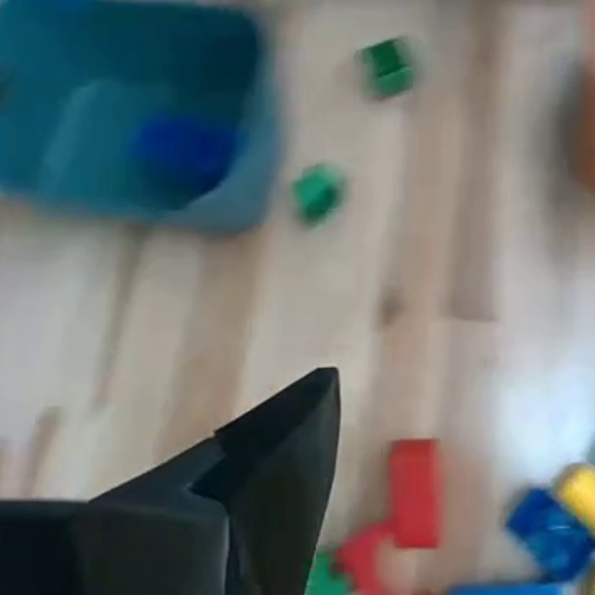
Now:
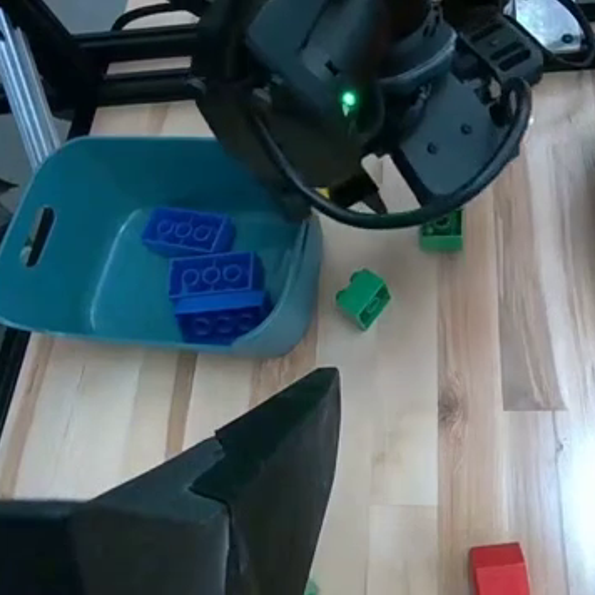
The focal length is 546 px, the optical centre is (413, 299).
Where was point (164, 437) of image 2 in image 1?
[110, 314]
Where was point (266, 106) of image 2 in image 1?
moved
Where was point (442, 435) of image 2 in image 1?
[376, 337]
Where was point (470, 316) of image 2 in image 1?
[421, 223]
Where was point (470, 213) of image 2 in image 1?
[441, 121]
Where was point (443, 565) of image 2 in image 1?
[363, 453]
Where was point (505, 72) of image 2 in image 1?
moved
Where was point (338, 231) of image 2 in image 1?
[301, 125]
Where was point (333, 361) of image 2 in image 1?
[281, 253]
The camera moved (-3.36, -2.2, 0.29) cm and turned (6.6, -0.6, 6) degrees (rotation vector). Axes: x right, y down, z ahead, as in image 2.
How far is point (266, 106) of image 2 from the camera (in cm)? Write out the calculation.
Match in image 1: it moved, so can't triangulate
Estimated depth ~ 19.5 cm
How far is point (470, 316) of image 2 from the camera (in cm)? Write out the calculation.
Match in image 1: (421, 223)
Lens distortion: small
With the camera's turn undone = (421, 223) rotated by (-6.6, 0.6, -6) degrees = (422, 286)
Shift in x = 422 - 470 = -48 px
Pixels from centre = 422 - 413 = 9 px
Depth = (focal length * move right - pixels from centre * move ahead) / shift = (546 * (-3.36) - 9 * 0.29) / (-48) = (-1834.56 - 2.61) / (-48) = -1837.17 / (-48) = 38.3 cm
